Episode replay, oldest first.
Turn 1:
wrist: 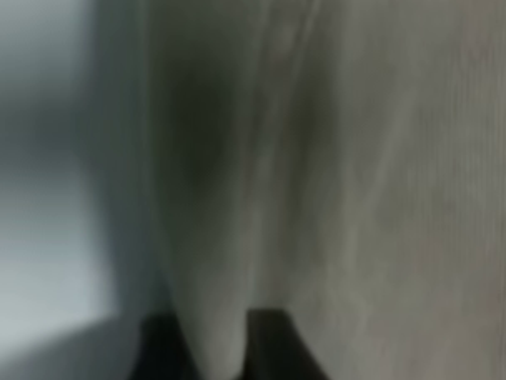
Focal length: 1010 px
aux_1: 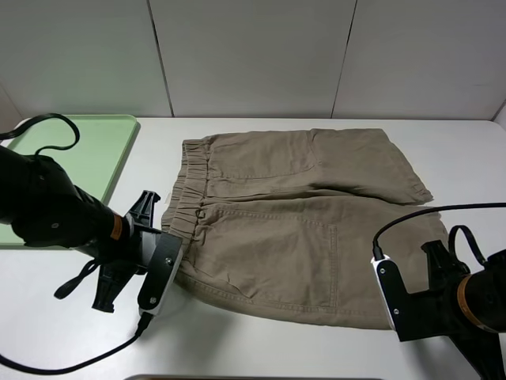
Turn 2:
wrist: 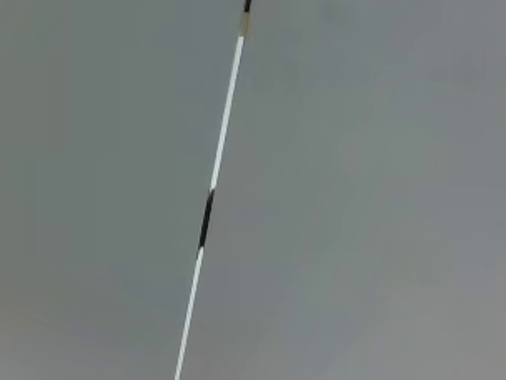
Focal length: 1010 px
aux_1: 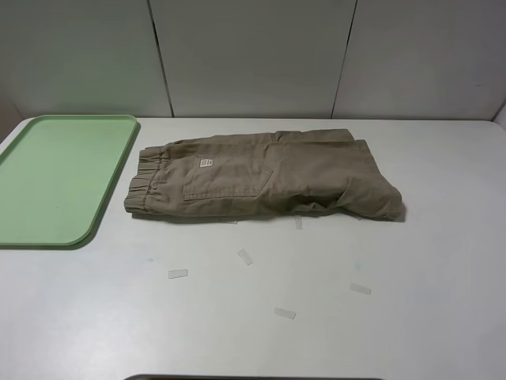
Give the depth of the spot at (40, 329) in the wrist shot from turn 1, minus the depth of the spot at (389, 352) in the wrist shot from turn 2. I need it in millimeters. -516 mm
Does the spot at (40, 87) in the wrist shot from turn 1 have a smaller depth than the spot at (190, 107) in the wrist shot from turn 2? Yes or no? yes
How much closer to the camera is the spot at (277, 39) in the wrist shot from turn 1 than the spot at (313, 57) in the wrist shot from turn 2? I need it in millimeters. 440 mm
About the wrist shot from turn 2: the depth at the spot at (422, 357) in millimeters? 632 mm
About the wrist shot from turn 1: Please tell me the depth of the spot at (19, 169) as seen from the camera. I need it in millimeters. 104 mm
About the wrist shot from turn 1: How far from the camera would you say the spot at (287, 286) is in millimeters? 118 mm
